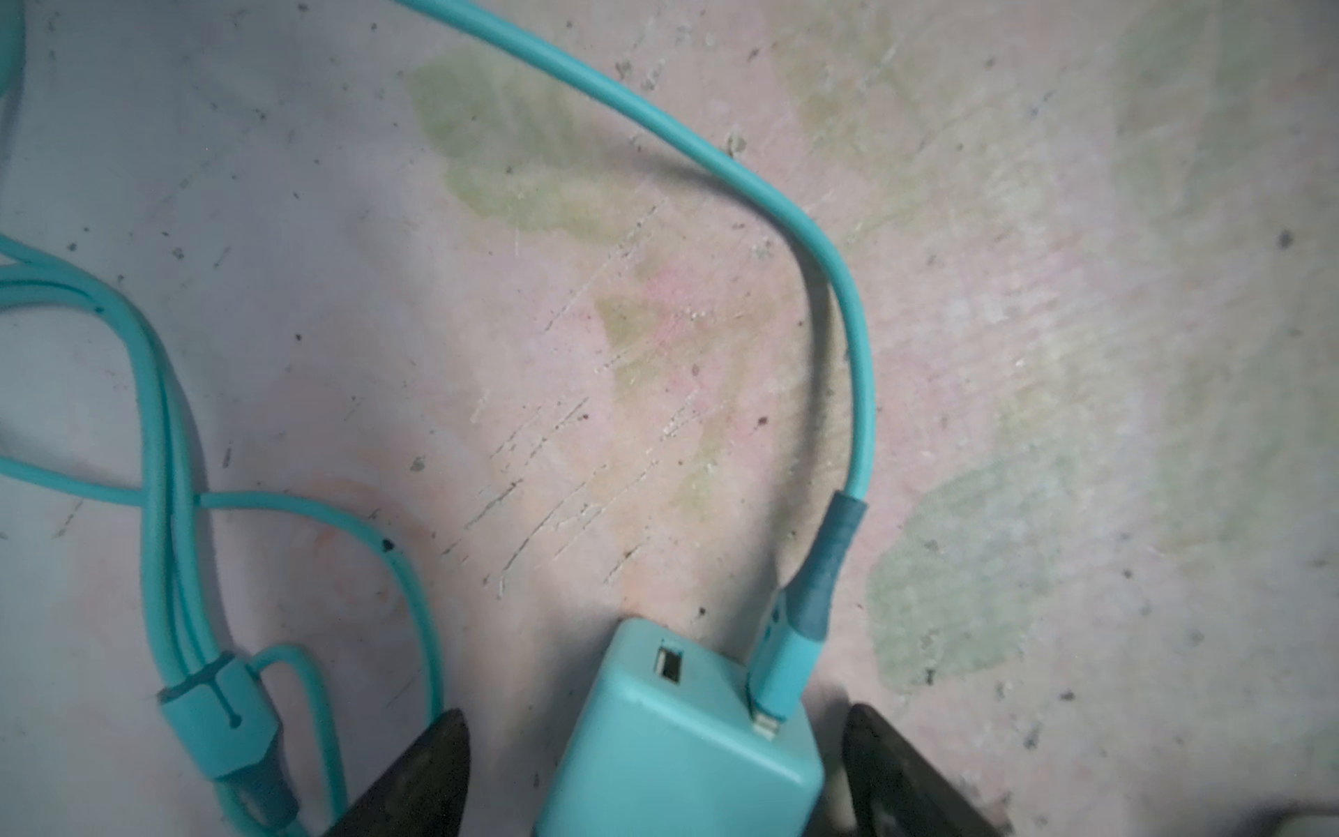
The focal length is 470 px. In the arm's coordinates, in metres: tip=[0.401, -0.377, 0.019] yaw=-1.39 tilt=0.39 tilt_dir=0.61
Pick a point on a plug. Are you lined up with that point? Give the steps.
Plug: pixel (681, 739)
Going straight down, the gripper lands at: (647, 729)
Error right in the image ≈ 0.008 m
Error up in the image ≈ 0.009 m (measured in the arm's xy plane; from this camera angle, the point appears below the landing spot)
Image right, in the arm's axes = (cos(yaw), sin(yaw)) = (cos(-1.39), sin(-1.39)) = (0.180, -0.984)
Image up, in the arm's axes = (-sin(yaw), cos(yaw)) = (0.984, 0.180)
Move = error right · image right + error up · image up = 0.008 · (0.180, -0.984) + 0.009 · (0.984, 0.180) = (0.010, -0.006) m
Goal = tip + move = (0.401, -0.377) + (0.010, -0.006) = (0.411, -0.383) m
Distance to move = √(0.010² + (-0.006)²) = 0.012 m
Lined up (within 0.02 m)? 0.012 < 0.02, so yes
